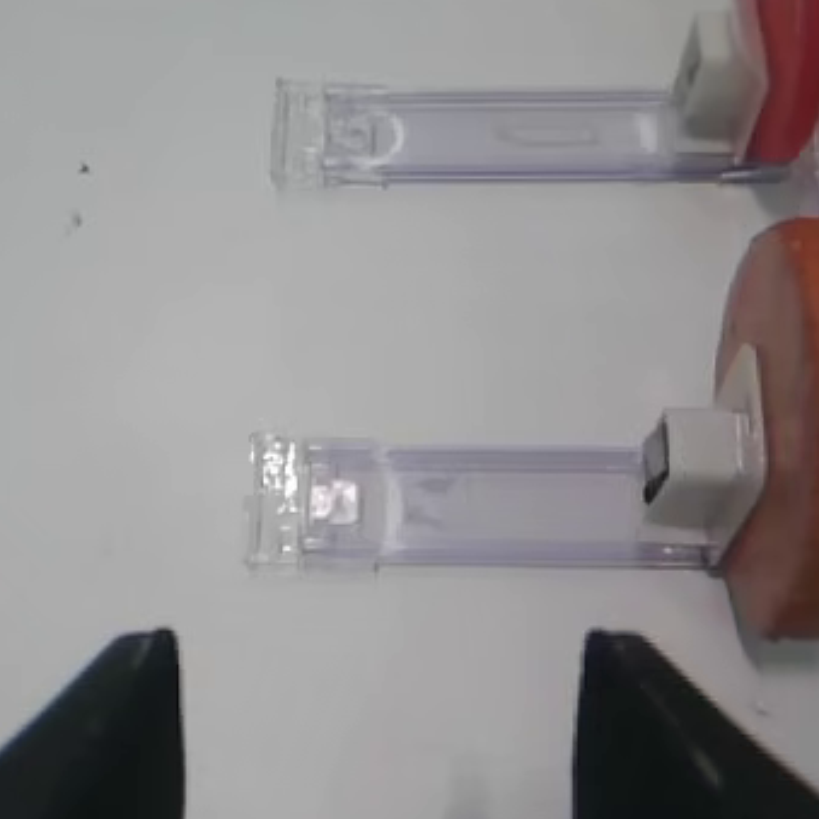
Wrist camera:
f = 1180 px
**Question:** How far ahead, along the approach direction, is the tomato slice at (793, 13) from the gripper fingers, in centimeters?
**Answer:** 22.9 cm

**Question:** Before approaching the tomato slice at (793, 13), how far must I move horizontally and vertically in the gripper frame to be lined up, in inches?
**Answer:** 4.4 in right; 2.0 in up

